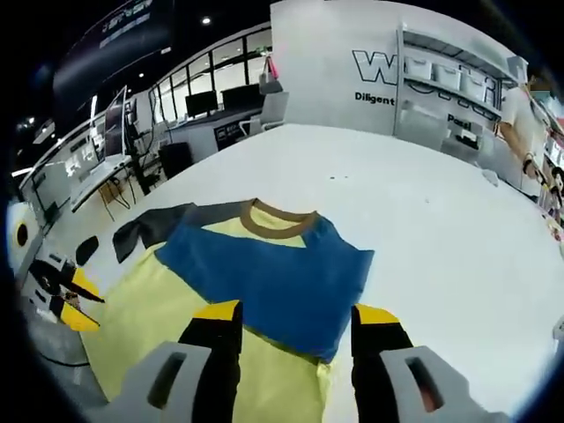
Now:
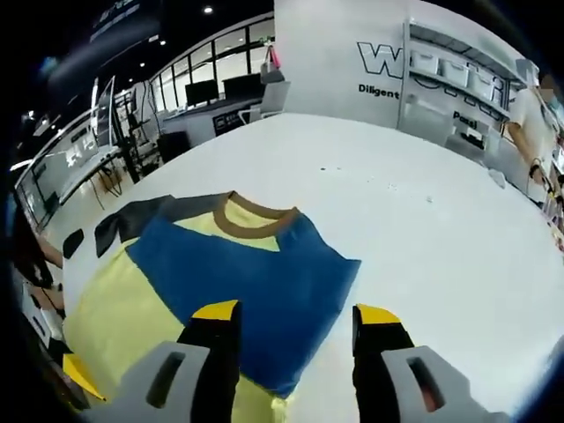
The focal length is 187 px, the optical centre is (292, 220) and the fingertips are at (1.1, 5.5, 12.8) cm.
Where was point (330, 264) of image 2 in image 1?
[349, 256]
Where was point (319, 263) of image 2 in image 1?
[340, 256]
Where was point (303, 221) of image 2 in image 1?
[324, 223]
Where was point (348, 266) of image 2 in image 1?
[364, 256]
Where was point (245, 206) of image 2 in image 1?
[269, 211]
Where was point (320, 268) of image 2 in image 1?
[342, 259]
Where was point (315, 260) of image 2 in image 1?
[337, 253]
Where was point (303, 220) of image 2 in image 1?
[323, 222]
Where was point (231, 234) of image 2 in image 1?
[260, 236]
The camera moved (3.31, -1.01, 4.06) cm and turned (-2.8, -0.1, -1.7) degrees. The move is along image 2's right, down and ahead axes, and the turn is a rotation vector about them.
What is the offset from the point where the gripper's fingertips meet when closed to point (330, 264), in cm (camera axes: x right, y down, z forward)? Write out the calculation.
Match in image 1: (349, 256)
Lens distortion: too large to triangulate
Depth by eye ≈ 19.3 cm
Right of the camera ≈ 4.0 cm
Down from the camera ≈ 4.7 cm
From the fingertips = (right, down, depth) - fingertips = (4.0, 4.7, 19.3) - (1.1, 5.5, 12.8) = (2.9, -0.8, 6.5) cm
Would closing now pinch that exact spot? no
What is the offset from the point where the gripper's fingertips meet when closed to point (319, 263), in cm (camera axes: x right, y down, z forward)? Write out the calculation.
Match in image 1: (340, 256)
Lens distortion: too large to triangulate
Depth by eye ≈ 19.6 cm
Right of the camera ≈ 2.9 cm
Down from the camera ≈ 4.7 cm
From the fingertips = (right, down, depth) - fingertips = (2.9, 4.7, 19.6) - (1.1, 5.5, 12.8) = (1.8, -0.8, 6.8) cm
Would closing now pinch that exact spot? no
